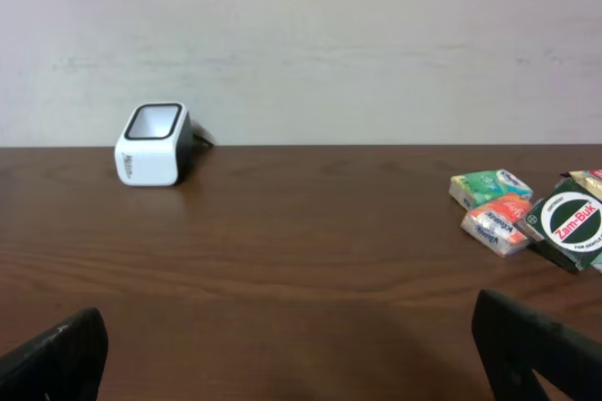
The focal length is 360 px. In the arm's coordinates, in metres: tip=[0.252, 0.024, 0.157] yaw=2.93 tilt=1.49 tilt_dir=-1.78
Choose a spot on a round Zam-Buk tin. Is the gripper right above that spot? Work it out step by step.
Round Zam-Buk tin: at (574, 218)
Where the gripper would land: below the picture
Gap right in the picture ≈ 0.266 m
Gap up in the picture ≈ 0.213 m
Picture right, in the arm's axes = (cos(yaw), sin(yaw)) = (cos(2.93), sin(2.93)) = (-0.978, 0.210)
Picture up, in the arm's axes = (-sin(yaw), cos(yaw)) = (-0.210, -0.978)
Move = gap right · picture right + gap up · picture up = 0.266 · (-0.978, 0.210) + 0.213 · (-0.210, -0.978) = (-0.305, -0.152) m
New position = tip + move = (0.252, 0.024) + (-0.305, -0.152) = (-0.053, -0.128) m
Length of the move = √((-0.305)² + (-0.152)²) = 0.341 m
Lined up (within 0.02 m)? 0.341 ≥ 0.02, so no
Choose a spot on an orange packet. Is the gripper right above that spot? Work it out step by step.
Orange packet: at (496, 223)
Where the gripper would land: below the picture
Gap right in the picture ≈ 0.214 m
Gap up in the picture ≈ 0.240 m
Picture right, in the arm's axes = (cos(yaw), sin(yaw)) = (cos(2.93), sin(2.93)) = (-0.978, 0.210)
Picture up, in the arm's axes = (-sin(yaw), cos(yaw)) = (-0.210, -0.978)
Move = gap right · picture right + gap up · picture up = 0.214 · (-0.978, 0.210) + 0.240 · (-0.210, -0.978) = (-0.260, -0.190) m
New position = tip + move = (0.252, 0.024) + (-0.260, -0.190) = (-0.008, -0.166) m
Length of the move = √((-0.260)² + (-0.190)²) = 0.322 m
Lined up (within 0.02 m)? 0.322 ≥ 0.02, so no
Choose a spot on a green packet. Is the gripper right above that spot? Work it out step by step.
Green packet: at (492, 186)
Where the gripper would land: below the picture
Gap right in the picture ≈ 0.242 m
Gap up in the picture ≈ 0.307 m
Picture right, in the arm's axes = (cos(yaw), sin(yaw)) = (cos(2.93), sin(2.93)) = (-0.978, 0.210)
Picture up, in the arm's axes = (-sin(yaw), cos(yaw)) = (-0.210, -0.978)
Move = gap right · picture right + gap up · picture up = 0.242 · (-0.978, 0.210) + 0.307 · (-0.210, -0.978) = (-0.301, -0.249) m
New position = tip + move = (0.252, 0.024) + (-0.301, -0.249) = (-0.049, -0.225) m
Length of the move = √((-0.301)² + (-0.249)²) = 0.391 m
Lined up (within 0.02 m)? 0.391 ≥ 0.02, so no
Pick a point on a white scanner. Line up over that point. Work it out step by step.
White scanner: at (154, 144)
Where the gripper would land: below the picture
Gap right in the picture ≈ -0.169 m
Gap up in the picture ≈ 0.387 m
Picture right, in the arm's axes = (cos(yaw), sin(yaw)) = (cos(2.93), sin(2.93)) = (-0.978, 0.210)
Picture up, in the arm's axes = (-sin(yaw), cos(yaw)) = (-0.210, -0.978)
Move = gap right · picture right + gap up · picture up = -0.169 · (-0.978, 0.210) + 0.387 · (-0.210, -0.978) = (0.084, -0.414) m
New position = tip + move = (0.252, 0.024) + (0.084, -0.414) = (0.336, -0.390) m
Length of the move = √(0.084² + (-0.414)²) = 0.422 m
Lined up already (within 0.02 m)? 0.422 ≥ 0.02, so no
